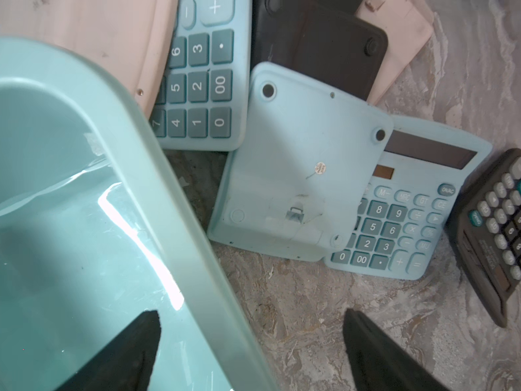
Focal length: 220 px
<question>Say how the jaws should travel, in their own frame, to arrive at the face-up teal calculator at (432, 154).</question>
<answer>Right by 16.2 centimeters, up by 2.9 centimeters, forward by 13.5 centimeters.</answer>
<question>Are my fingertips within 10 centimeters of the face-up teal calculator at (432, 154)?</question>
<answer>No.</answer>
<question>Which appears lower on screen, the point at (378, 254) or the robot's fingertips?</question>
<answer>The robot's fingertips.</answer>
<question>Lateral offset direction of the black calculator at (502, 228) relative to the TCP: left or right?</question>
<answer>Right.</answer>
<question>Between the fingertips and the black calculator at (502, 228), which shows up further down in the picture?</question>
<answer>The fingertips.</answer>
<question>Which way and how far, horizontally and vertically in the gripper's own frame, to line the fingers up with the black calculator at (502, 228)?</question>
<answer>Right by 26.6 centimeters, down by 4.7 centimeters.</answer>
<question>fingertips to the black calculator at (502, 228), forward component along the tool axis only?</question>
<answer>13.7 centimeters.</answer>
